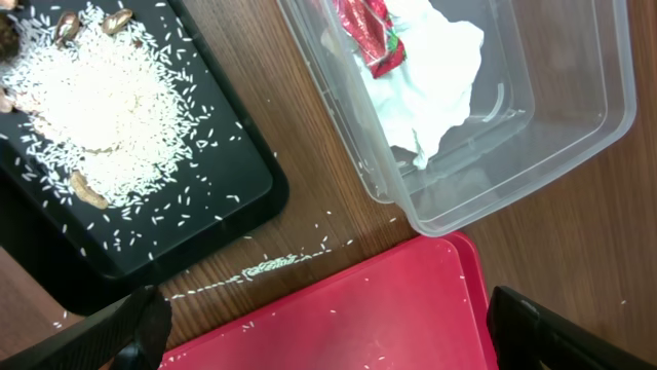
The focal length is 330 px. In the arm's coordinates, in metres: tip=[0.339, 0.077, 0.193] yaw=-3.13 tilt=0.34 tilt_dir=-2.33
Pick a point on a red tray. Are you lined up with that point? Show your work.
Red tray: pixel (391, 315)
Where the gripper would land: (271, 175)
Offset right in the picture ≈ 0.121 m
Offset up in the picture ≈ -0.155 m
Picture right, in the arm's axes = (cos(yaw), sin(yaw)) = (cos(-3.13), sin(-3.13)) = (-1.000, -0.012)
Picture up, in the arm's axes = (-sin(yaw), cos(yaw)) = (0.012, -1.000)
Move = offset right · picture right + offset up · picture up = 0.121 · (-1.000, -0.012) + (-0.155) · (0.012, -1.000) = (-0.123, 0.154) m
New position = tip + move = (0.339, 0.077) + (-0.123, 0.154) = (0.216, 0.231) m
Length of the move = √((-0.123)² + 0.154²) = 0.197 m
Lined up (within 0.02 m)? 0.197 ≥ 0.02, so no
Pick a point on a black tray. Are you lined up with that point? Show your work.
Black tray: pixel (94, 279)
Where the gripper would land: (271, 175)
Offset right in the picture ≈ -0.147 m
Offset up in the picture ≈ -0.081 m
Picture right, in the arm's axes = (cos(yaw), sin(yaw)) = (cos(-3.13), sin(-3.13)) = (-1.000, -0.012)
Picture up, in the arm's axes = (-sin(yaw), cos(yaw)) = (0.012, -1.000)
Move = offset right · picture right + offset up · picture up = -0.147 · (-1.000, -0.012) + (-0.081) · (0.012, -1.000) = (0.146, 0.083) m
New position = tip + move = (0.339, 0.077) + (0.146, 0.083) = (0.485, 0.160) m
Length of the move = √(0.146² + 0.083²) = 0.168 m
Lined up (within 0.02 m)? 0.168 ≥ 0.02, so no
